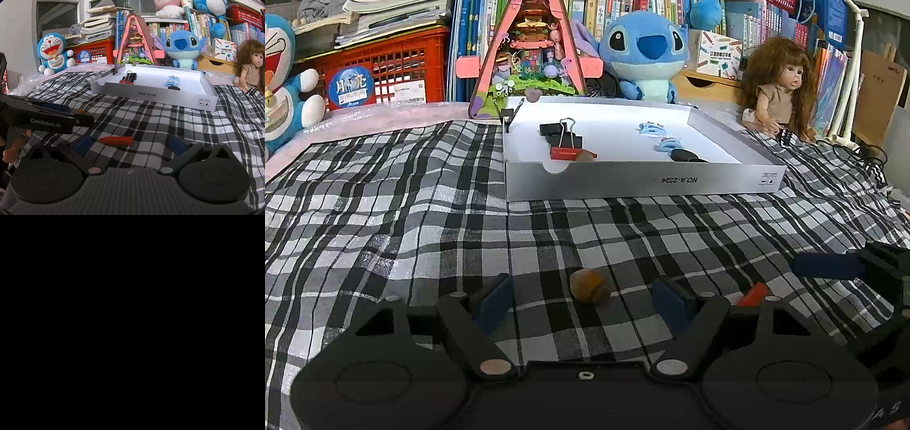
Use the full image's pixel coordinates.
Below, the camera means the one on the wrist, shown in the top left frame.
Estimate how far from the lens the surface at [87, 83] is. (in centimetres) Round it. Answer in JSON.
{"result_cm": 36}
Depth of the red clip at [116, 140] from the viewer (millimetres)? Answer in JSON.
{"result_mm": 160}
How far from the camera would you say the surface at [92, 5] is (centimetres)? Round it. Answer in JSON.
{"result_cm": 70}
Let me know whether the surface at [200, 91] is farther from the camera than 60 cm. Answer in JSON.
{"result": false}
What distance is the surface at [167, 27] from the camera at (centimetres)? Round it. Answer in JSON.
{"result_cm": 48}
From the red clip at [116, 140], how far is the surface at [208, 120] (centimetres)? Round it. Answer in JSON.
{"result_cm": 17}
